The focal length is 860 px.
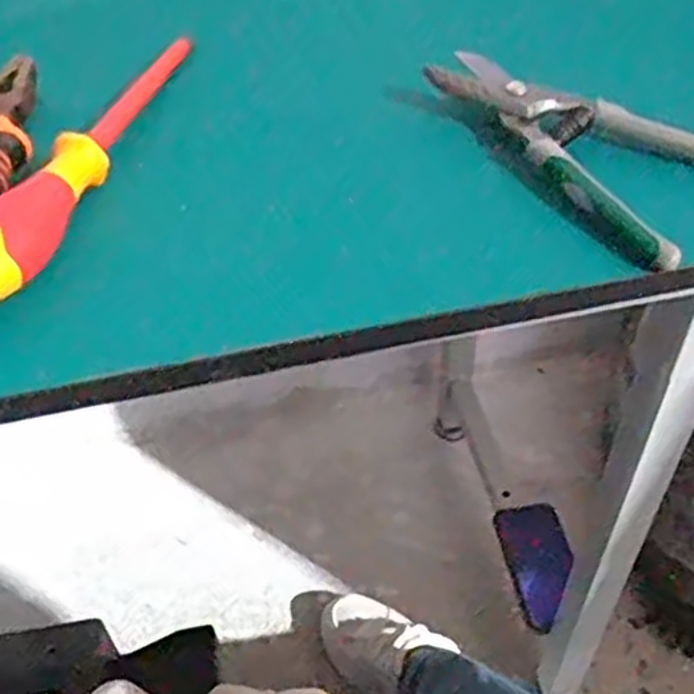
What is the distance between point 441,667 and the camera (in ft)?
2.827

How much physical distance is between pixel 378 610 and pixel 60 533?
0.482m

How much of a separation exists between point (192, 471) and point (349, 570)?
30.2 centimetres

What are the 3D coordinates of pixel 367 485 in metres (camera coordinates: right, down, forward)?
(0.031, 0.205, 1.242)

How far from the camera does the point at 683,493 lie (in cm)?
96.7

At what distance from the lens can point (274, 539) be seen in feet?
3.833

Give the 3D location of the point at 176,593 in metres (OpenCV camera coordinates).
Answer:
(-0.223, 0.327, 1.122)

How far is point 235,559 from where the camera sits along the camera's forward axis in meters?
1.137

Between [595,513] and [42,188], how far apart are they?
0.954 meters

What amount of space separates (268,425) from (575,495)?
0.465 m

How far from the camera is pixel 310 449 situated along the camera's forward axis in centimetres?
128.5

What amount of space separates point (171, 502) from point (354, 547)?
0.883ft

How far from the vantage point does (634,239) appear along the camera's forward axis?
41.8 centimetres

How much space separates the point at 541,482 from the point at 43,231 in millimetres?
896

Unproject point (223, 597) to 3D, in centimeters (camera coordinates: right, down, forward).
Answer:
(-15.9, 32.6, 109.6)

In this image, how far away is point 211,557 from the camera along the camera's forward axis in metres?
1.150

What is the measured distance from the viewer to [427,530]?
116.4cm

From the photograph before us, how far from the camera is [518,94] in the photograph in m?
0.489
